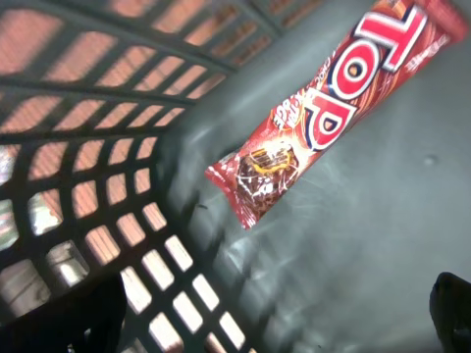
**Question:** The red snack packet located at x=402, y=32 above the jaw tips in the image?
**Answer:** Yes.

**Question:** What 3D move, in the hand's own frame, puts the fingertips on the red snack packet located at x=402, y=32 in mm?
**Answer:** Right: 69 mm / up: 67 mm / forward: 119 mm.

